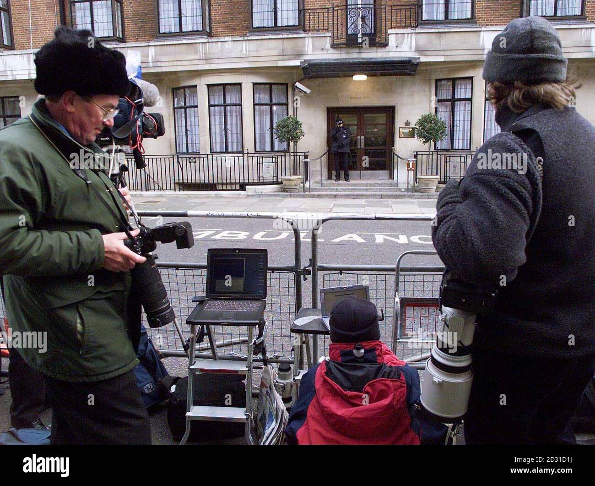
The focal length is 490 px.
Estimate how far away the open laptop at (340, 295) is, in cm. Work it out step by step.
Opposite edges: (320, 298), (369, 298)
Physical size ≈ 32.5 cm
Size in the image = 369 - 320 = 49 px
Depth = focal length × physical size / size in the image = 490 × 32.5 / 49 = 325.0 cm
